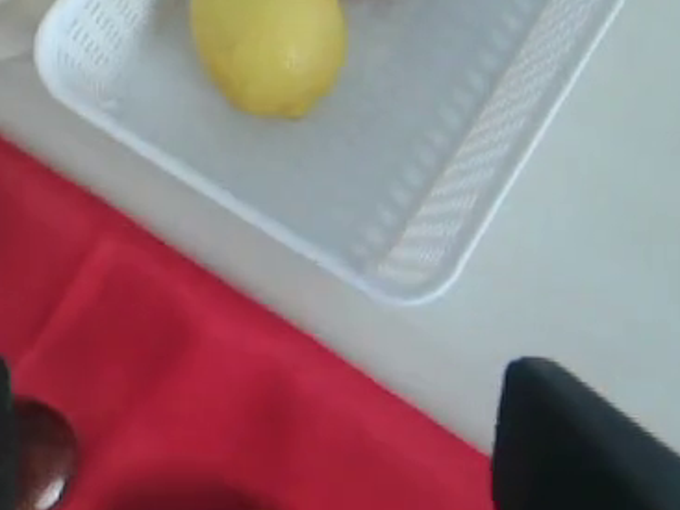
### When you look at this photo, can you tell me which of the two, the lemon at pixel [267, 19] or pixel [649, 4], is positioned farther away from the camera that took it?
pixel [649, 4]

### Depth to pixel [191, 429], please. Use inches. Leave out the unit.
13.6

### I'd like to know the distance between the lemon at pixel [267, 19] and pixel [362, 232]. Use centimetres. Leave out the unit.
9.4

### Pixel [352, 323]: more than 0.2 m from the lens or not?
Yes

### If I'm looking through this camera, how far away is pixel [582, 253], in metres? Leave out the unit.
0.372

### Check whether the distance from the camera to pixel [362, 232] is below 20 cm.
No

